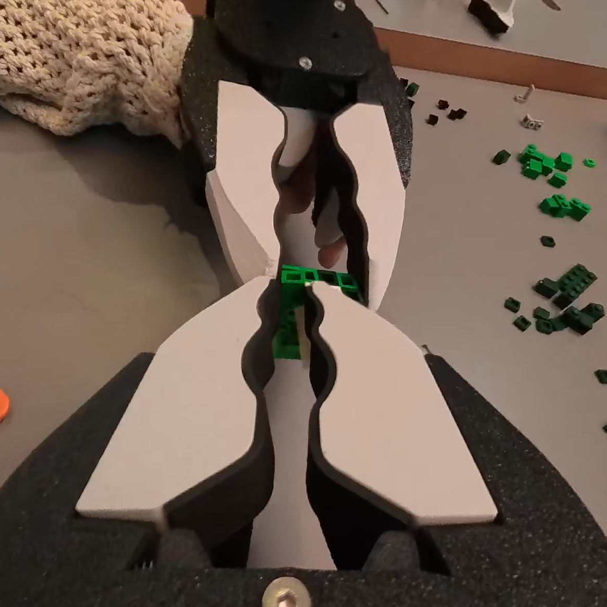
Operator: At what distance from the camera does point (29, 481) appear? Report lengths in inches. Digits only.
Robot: 2.6
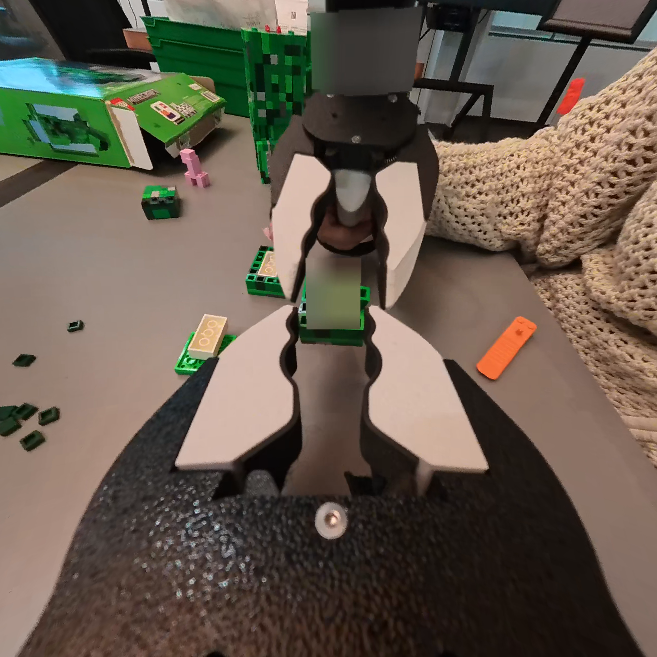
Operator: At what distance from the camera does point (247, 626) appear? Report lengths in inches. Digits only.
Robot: 1.5
